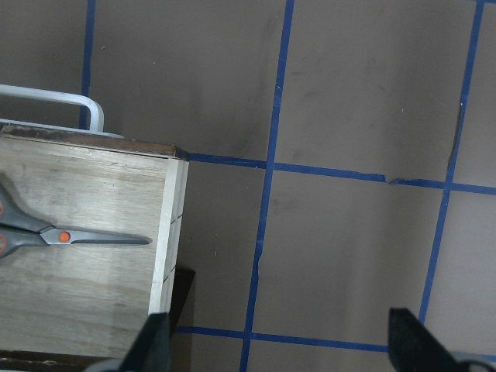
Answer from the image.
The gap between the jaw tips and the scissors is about 295 millimeters.
